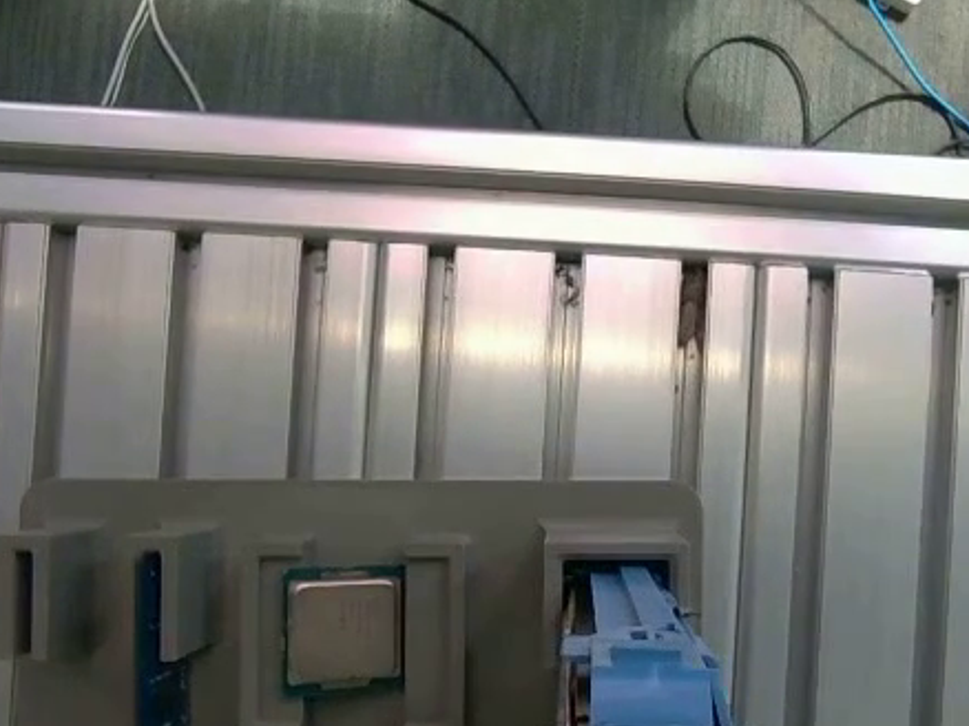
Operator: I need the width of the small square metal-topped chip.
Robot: 32 millimetres
